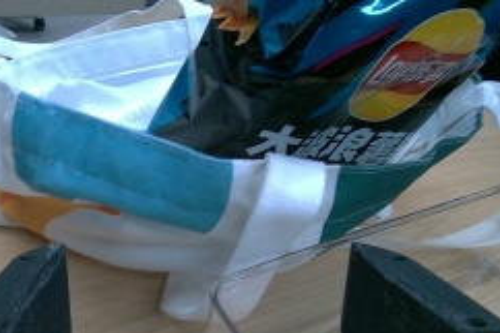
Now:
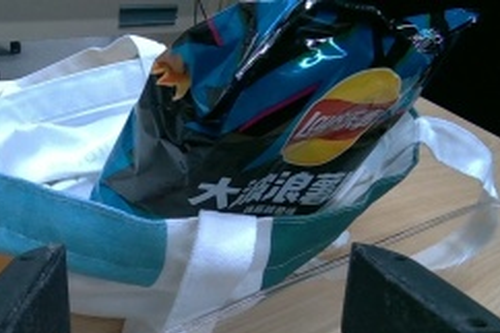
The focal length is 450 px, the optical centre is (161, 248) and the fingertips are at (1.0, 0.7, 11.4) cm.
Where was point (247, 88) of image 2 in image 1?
[326, 23]
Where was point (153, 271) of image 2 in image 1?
[214, 216]
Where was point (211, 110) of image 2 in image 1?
[283, 49]
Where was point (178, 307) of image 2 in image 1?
[242, 250]
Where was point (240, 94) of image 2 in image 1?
[318, 29]
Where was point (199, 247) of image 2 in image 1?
[267, 187]
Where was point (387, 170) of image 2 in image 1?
[447, 134]
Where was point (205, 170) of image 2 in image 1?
[270, 115]
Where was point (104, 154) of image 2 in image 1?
[146, 113]
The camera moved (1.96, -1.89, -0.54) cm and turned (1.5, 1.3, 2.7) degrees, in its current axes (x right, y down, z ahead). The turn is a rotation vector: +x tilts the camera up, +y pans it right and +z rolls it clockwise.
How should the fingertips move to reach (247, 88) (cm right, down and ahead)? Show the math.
Match in image 1: (326, 23)
Lens distortion: small
With the camera's turn undone = (326, 23) rotated by (-1.5, -1.3, -2.7) degrees = (302, 32)
Disparity in y = 32 - 88 = -56 px
Pixels from centre = 32 - 248 = -216 px
Depth = (focal length × move down - pixels from centre × move ahead) / disparity = (450 × (-1.89) - (-216) × (-0.54)) / (-56) = (-850.5 - 116.64) / (-56) = -967.14 / (-56) = 17.3 cm
Right of the camera = (x - centre x) × depth / focal length = (247 - 161) × 17.3 / 450 = 3.3 cm
Down from the camera = (y - centre y) × depth / focal length = (88 - 248) × 17.3 / 450 = -6.2 cm
From the fingertips = (right, down, depth) - fingertips = (3.3, -6.2, 17.3) - (1.0, 0.7, 11.4) = (2.3, -6.9, 5.9) cm
Between the fingers? no
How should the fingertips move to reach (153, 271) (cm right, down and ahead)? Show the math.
Match in image 1: (214, 216)
Lens distortion: small
With the camera's turn undone = (214, 216) rotated by (-1.5, -1.3, -2.7) degrees = (202, 226)
Disparity in x = 202 - 153 = 49 px
Pixels from centre = 202 - 161 = 41 px
Depth = (focal length × move right - pixels from centre × move ahead) / disparity = (450 × 1.96 - 41 × (-0.54)) / 49 = (882 - (-22.14)) / 49 = 904.14 / 49 = 18.5 cm
Right of the camera = (x - centre x) × depth / focal length = (153 - 161) × 18.5 / 450 = -0.3 cm
Down from the camera = (y - centre y) × depth / focal length = (271 - 248) × 18.5 / 450 = 0.9 cm
From the fingertips = (right, down, depth) - fingertips = (-0.3, 0.9, 18.5) - (1.0, 0.7, 11.4) = (-1.3, 0.2, 7.1) cm
Between the fingers? no
